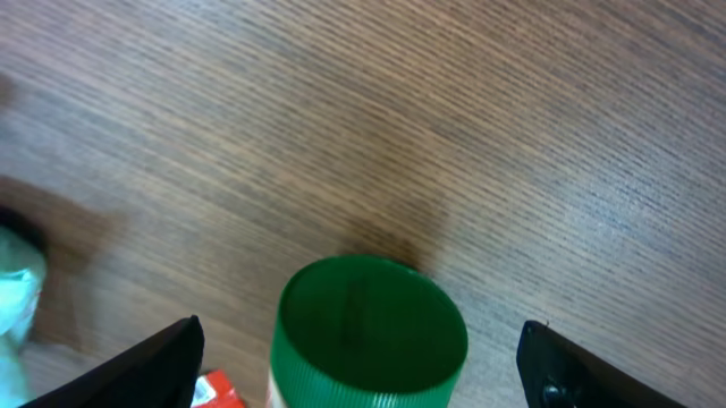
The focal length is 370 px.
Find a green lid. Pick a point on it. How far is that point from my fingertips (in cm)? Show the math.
Where the fingertips would meet: at (358, 338), depth ≈ 9.5 cm
Green lid: at (369, 343), depth ≈ 11.4 cm
Ahead = object depth − fingertip depth = 11.4 − 9.5 = 1.9 cm
Right of the fingertips ≈ 0.3 cm
Down from the fingertips ≈ 0.9 cm
Distance = √(ahead² + right² + down²) = √(1.9² + 0.3² + 0.9²) = 2.1 cm
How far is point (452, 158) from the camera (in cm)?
13.5
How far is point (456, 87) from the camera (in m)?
0.125
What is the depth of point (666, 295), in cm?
14.9
